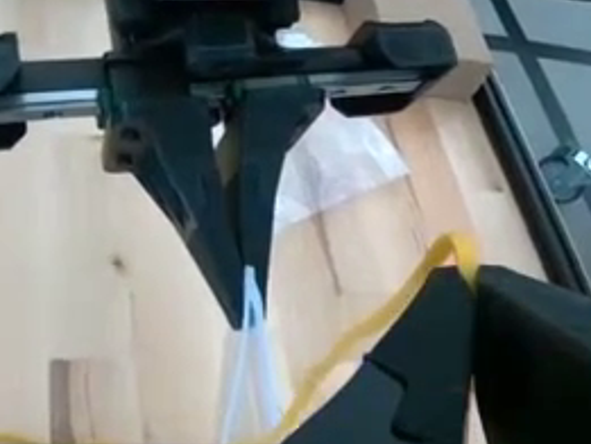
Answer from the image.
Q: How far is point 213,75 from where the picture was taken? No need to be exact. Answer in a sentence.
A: Point 213,75 appears at a camera distance of 24cm.
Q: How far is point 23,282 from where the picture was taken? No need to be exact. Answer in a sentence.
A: Point 23,282 appears at a camera distance of 43cm.
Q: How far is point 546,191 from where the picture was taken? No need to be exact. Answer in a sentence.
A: Point 546,191 appears at a camera distance of 59cm.
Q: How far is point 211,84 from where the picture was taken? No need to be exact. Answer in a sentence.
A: Point 211,84 appears at a camera distance of 25cm.
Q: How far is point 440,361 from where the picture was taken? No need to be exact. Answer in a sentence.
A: Point 440,361 appears at a camera distance of 7cm.
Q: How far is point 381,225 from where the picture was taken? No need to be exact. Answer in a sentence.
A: Point 381,225 appears at a camera distance of 54cm.
